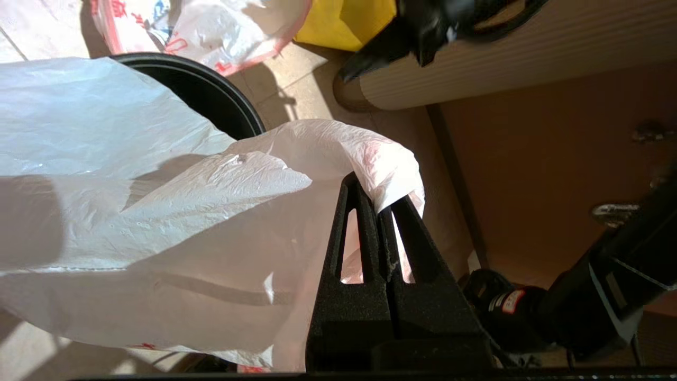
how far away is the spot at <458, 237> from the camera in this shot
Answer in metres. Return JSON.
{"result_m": 1.384}

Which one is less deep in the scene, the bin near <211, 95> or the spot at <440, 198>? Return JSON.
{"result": "bin near <211, 95>"}

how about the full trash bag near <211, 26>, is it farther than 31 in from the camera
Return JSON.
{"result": false}

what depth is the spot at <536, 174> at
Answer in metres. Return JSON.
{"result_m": 1.070}

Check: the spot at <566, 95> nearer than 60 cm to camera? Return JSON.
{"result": false}

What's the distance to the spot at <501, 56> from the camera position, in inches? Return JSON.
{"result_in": 22.7}

